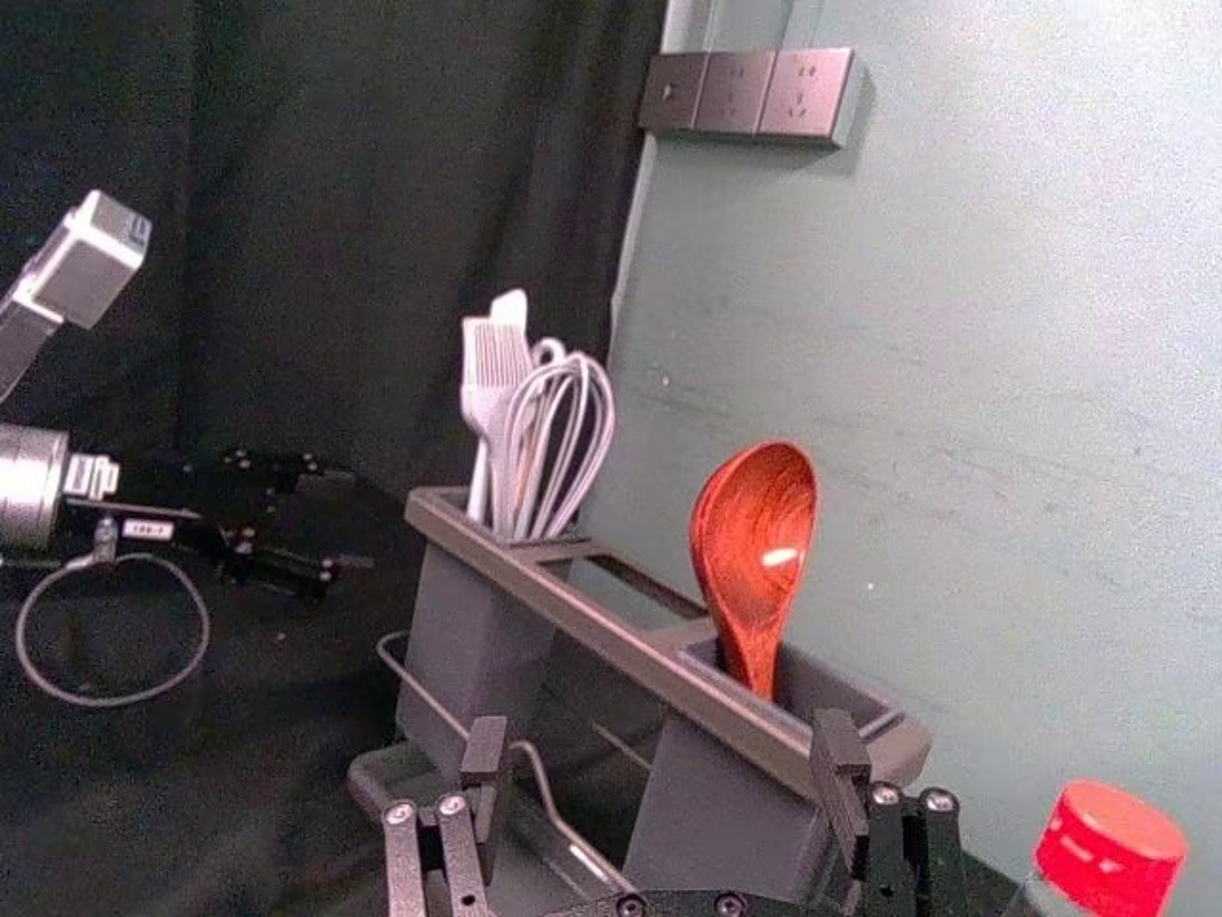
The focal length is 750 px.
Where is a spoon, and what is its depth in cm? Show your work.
Pixel: (753, 516)
Opposite edges: (722, 647), (773, 441)
Apparent span = sqrt((773 - 722)^2 + (647 - 441)^2) = 212 px
Real span: about 7.5 cm
Depth = focal length * real span / apparent span = 750 * 7.5 / 212 = 26.5 cm
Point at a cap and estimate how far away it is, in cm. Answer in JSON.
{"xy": [1110, 849], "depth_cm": 18.9}
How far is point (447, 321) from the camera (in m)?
0.910
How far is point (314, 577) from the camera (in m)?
0.394
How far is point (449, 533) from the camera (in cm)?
32.6
